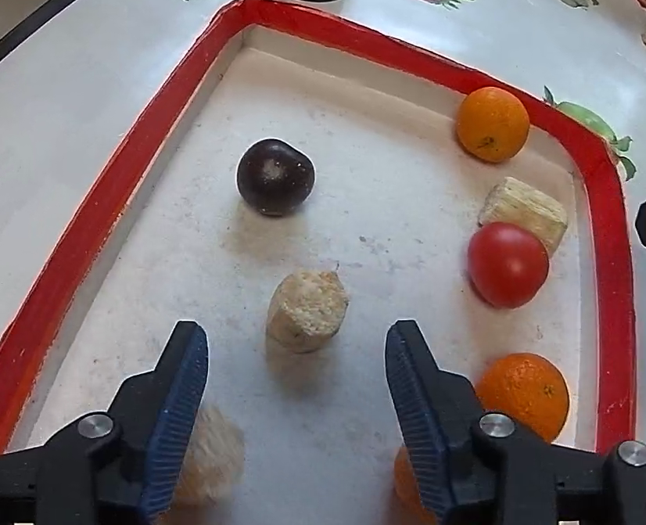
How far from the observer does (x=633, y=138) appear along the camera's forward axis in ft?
0.906

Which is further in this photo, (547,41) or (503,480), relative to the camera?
(547,41)

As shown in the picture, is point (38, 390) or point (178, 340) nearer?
point (178, 340)

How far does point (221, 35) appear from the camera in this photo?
194 mm

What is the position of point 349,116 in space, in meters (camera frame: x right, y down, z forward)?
(0.013, -0.067, 0.216)

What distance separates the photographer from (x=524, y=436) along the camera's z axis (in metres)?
0.078

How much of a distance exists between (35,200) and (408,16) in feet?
0.791

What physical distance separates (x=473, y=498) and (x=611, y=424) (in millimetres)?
124

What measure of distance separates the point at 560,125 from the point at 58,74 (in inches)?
9.54

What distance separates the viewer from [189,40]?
21.8cm

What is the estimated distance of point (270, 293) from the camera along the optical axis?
0.555 feet

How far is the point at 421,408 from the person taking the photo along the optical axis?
0.303ft

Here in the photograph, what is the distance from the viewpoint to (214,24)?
185 millimetres

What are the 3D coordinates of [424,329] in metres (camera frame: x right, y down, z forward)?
(0.038, 0.025, 0.176)

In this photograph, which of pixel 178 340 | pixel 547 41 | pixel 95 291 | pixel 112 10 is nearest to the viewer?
pixel 178 340

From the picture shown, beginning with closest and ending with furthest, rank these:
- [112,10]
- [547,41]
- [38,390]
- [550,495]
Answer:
[550,495] → [38,390] → [112,10] → [547,41]

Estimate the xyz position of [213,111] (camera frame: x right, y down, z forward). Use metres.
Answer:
(-0.048, -0.066, 0.200)

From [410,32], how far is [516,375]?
8.41 inches

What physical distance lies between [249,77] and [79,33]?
0.086 metres

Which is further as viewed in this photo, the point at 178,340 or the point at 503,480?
the point at 178,340

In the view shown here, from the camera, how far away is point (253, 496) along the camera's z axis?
0.449 ft

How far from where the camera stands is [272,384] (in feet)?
0.507

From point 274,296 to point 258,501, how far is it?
0.067 m
